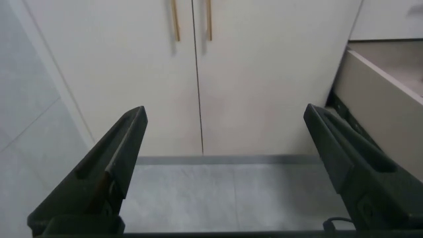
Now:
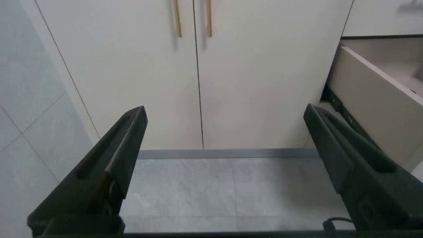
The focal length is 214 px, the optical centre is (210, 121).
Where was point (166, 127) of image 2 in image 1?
[164, 133]
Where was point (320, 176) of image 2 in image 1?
[324, 183]
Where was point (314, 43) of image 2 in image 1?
[320, 46]
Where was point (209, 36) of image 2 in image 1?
[209, 39]
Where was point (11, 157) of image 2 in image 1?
out of view
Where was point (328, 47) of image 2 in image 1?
[334, 51]
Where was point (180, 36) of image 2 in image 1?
[178, 40]
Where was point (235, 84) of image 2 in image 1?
[236, 89]
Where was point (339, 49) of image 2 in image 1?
[346, 53]
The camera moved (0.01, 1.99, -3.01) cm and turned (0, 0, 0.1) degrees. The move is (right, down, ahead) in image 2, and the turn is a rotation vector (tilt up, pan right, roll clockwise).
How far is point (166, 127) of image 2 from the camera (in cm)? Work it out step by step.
In image 1: (164, 133)
Lens distortion: small
Without the rotation = (164, 133) rotated by (0, 0, -0.1) degrees = (164, 133)
Parallax in y = 133 − 127 = 6 px, too small to triangulate
Depth by eye ≈ 80.8 cm
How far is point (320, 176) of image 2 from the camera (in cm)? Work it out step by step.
In image 1: (324, 183)
Lens distortion: small
Without the rotation = (324, 183) rotated by (0, 0, -0.1) degrees = (324, 183)
Parallax in y = 183 − 176 = 7 px, too small to triangulate
Depth by eye ≈ 89.0 cm
